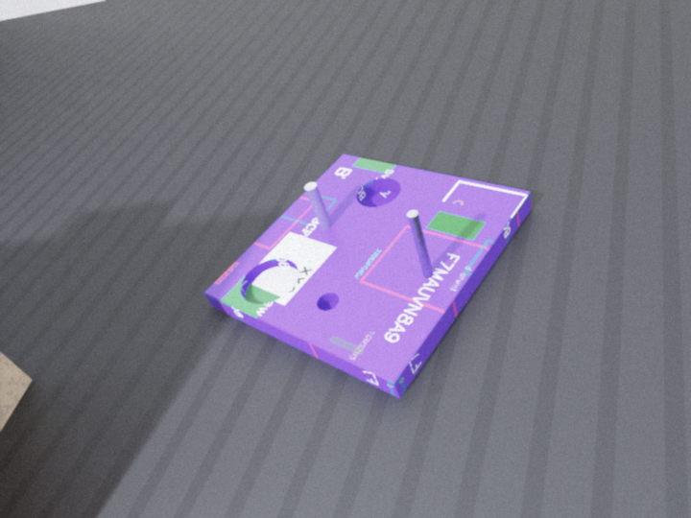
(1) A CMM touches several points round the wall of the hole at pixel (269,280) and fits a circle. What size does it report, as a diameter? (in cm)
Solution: 3
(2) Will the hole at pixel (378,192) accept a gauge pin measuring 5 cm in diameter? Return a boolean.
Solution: false
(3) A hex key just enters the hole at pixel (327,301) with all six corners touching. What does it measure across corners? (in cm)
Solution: 1
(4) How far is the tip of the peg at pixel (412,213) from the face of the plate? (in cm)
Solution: 3
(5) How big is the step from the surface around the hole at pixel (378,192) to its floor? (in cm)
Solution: 1
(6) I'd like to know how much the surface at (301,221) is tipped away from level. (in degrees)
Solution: 0
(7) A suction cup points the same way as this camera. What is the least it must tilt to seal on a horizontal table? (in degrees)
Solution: 49
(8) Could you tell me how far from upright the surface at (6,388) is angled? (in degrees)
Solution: 0
